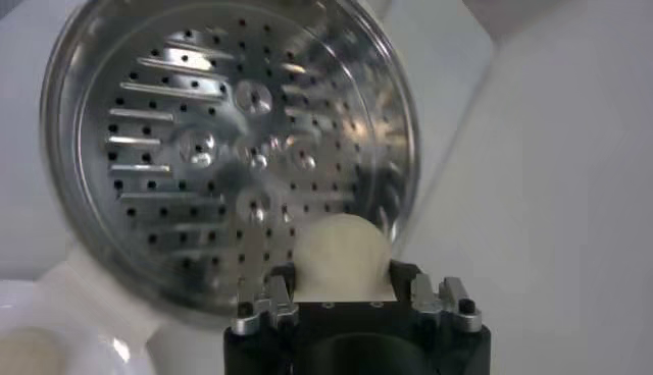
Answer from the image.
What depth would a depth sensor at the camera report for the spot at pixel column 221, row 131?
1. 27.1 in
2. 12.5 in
2

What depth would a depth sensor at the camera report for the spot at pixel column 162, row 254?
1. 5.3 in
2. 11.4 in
2

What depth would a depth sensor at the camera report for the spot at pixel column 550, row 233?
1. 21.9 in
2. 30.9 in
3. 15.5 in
3

